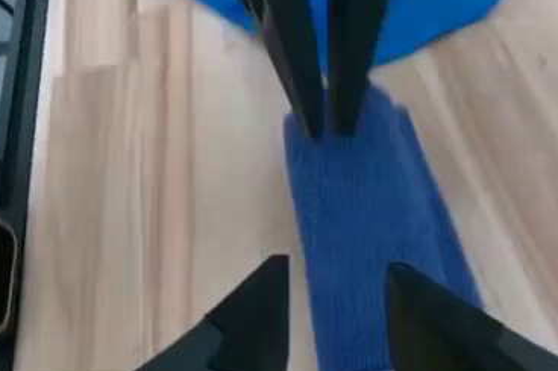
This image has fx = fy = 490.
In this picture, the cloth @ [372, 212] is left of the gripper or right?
right

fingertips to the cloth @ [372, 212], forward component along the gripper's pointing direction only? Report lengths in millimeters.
48

